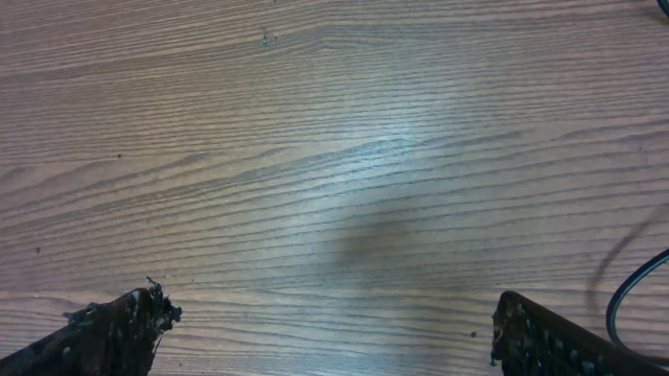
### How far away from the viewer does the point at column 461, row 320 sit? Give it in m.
0.263m

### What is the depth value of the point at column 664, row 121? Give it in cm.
24.9cm

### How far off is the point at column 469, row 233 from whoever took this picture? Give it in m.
0.265m

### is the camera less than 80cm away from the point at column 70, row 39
Yep

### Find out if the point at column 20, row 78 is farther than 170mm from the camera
Yep

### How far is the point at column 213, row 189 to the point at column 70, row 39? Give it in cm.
20.7cm

